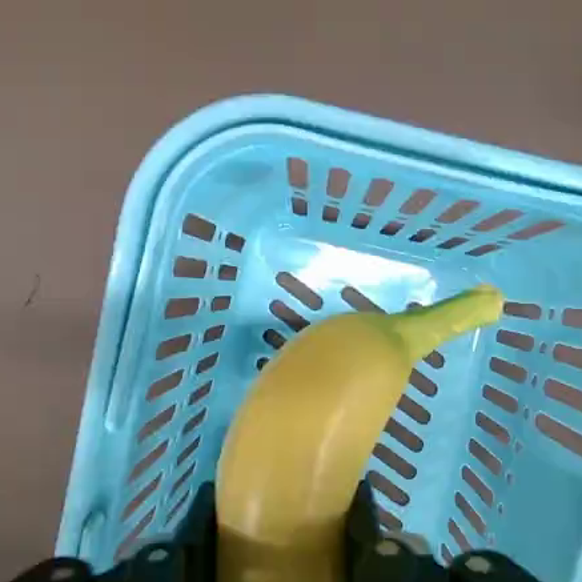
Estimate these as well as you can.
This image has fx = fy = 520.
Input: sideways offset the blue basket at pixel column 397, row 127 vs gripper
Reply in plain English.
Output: For the blue basket at pixel column 397, row 127: 34 mm to the right.
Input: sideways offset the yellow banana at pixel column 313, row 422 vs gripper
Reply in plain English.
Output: For the yellow banana at pixel column 313, row 422: 8 mm to the right.
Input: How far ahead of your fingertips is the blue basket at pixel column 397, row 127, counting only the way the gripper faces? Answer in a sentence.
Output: It's 22 mm.
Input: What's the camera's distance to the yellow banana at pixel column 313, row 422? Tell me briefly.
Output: Close to 133 mm.
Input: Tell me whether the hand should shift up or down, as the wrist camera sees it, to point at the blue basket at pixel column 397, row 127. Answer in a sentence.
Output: That's a move up.
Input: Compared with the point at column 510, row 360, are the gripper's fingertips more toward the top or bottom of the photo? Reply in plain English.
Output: The gripper's fingertips are nearer the bottom of the photo than the point at column 510, row 360.
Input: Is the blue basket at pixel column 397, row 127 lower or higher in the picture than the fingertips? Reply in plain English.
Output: The blue basket at pixel column 397, row 127 is higher in the picture.
